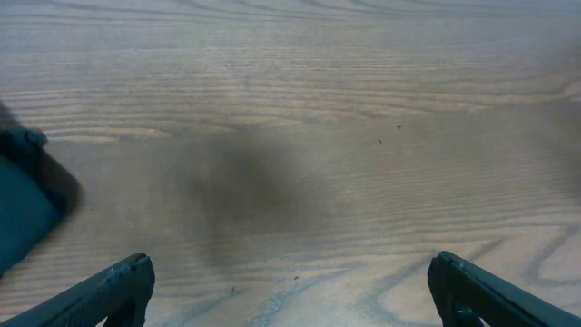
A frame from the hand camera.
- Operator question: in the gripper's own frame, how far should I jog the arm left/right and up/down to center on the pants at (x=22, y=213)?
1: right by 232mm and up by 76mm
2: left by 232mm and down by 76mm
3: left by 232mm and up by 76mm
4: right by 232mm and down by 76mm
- 2: left by 232mm and down by 76mm
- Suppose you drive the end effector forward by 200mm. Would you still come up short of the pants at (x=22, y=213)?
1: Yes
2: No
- 2: No
